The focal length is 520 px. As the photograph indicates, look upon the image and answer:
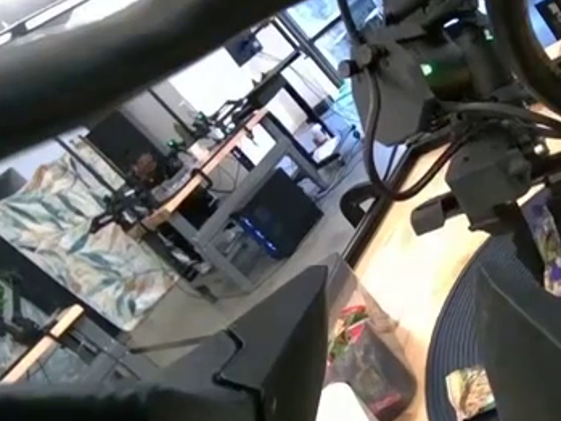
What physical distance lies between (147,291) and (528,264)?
4.383m

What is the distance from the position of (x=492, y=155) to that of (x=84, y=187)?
4.515 meters

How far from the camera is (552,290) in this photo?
14.17 inches

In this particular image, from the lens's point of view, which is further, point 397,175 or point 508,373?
point 397,175

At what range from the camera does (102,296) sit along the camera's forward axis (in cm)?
440.1

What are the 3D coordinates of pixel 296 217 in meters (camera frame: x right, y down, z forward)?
(0.123, 0.049, 3.600)

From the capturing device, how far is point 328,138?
178.29 inches

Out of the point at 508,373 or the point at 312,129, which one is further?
the point at 312,129

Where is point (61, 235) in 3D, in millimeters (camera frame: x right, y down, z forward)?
(-1704, 195, 4415)

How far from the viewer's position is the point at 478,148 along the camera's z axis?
334 millimetres

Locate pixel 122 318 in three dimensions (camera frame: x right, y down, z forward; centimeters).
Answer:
(-122.9, 86.3, 438.5)

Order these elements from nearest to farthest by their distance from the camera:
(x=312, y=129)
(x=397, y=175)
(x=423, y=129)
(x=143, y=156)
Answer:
(x=423, y=129), (x=397, y=175), (x=143, y=156), (x=312, y=129)

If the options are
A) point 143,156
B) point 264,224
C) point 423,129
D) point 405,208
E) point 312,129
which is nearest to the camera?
point 423,129

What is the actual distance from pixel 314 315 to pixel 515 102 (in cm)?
31.1

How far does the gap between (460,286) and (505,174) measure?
20.1 cm

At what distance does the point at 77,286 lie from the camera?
4.368m

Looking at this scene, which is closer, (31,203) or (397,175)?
(397,175)

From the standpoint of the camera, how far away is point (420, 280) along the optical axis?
558 millimetres

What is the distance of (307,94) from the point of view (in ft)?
15.272

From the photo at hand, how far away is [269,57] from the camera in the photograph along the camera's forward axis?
14.699ft

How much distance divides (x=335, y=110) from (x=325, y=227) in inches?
64.71

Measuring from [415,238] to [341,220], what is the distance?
105.19 inches

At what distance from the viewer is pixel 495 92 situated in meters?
0.342
